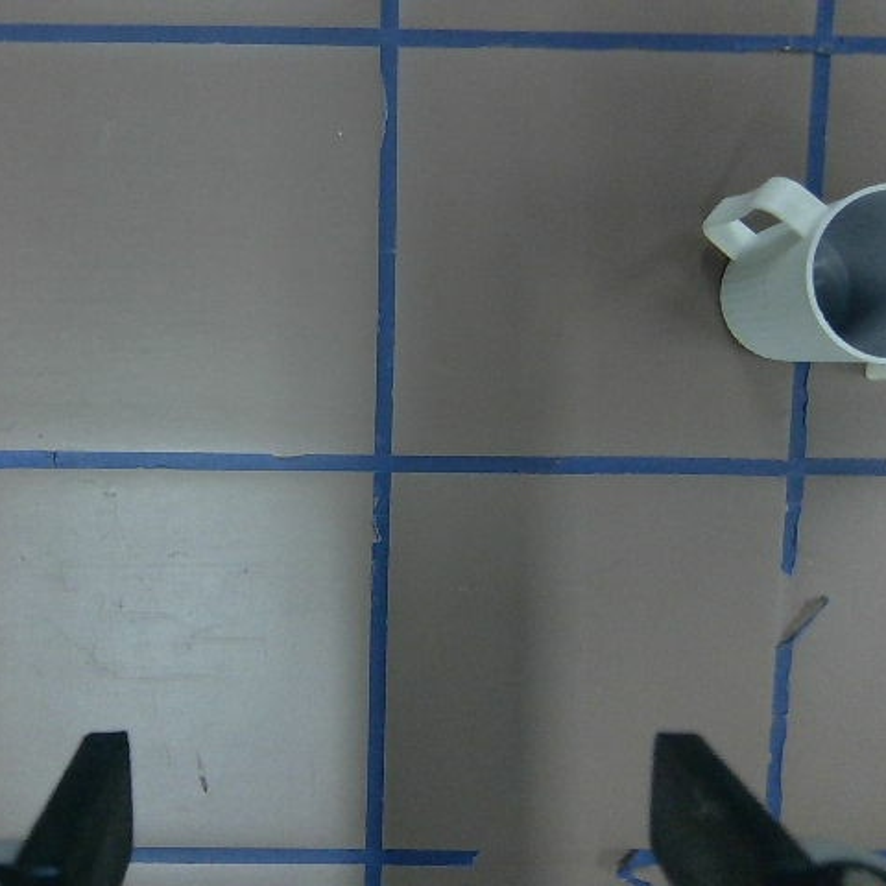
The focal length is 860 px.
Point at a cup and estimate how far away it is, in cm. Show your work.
Location: (844, 294)
Endpoints: (803, 189), (803, 360)
Apparent size = 360 - 189 = 171 px
Real size ≈ 8.7 cm
Depth = focal length * real size / apparent size = 860 * 8.7 / 171 = 43.8 cm
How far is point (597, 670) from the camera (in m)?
0.508
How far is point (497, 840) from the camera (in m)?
0.517
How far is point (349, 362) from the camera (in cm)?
49.3
